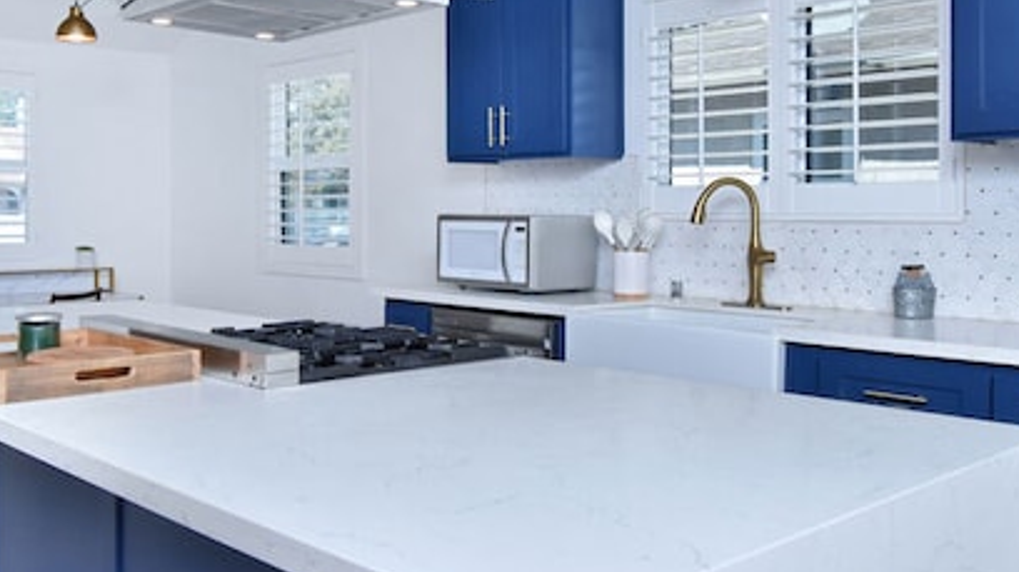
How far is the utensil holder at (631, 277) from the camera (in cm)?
384.8
